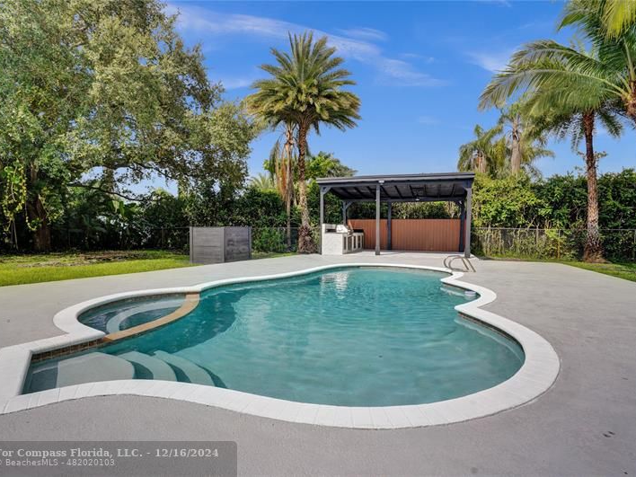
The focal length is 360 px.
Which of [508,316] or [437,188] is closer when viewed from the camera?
[508,316]

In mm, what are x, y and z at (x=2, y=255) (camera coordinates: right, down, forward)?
(-12088, 657, 13147)

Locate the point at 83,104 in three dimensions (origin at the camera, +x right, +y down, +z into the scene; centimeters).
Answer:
(-742, -422, 1094)

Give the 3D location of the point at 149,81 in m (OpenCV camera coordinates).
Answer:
(-5.43, -5.06, 11.25)

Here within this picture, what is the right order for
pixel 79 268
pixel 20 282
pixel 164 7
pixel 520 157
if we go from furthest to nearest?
pixel 520 157 → pixel 164 7 → pixel 79 268 → pixel 20 282

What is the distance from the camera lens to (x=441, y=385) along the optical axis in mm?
3631

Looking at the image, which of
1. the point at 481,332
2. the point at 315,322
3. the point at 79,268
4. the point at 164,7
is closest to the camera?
the point at 481,332

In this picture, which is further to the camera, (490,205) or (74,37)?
(490,205)

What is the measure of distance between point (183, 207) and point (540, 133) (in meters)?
16.3

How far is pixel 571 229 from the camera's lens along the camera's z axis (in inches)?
566

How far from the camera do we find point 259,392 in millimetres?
3462

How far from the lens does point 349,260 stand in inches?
520

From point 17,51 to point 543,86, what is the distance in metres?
16.3

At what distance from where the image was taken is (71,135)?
34.4ft

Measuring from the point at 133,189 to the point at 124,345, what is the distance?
14.4 metres

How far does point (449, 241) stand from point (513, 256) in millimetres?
3306

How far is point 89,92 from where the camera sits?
10.5 meters

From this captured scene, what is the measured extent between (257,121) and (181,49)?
415cm

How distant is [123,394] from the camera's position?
8.72 feet

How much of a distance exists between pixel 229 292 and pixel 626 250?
48.9ft

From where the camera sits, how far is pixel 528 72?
36.7 feet

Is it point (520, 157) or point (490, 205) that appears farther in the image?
point (520, 157)

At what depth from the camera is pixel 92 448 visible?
6.68 feet
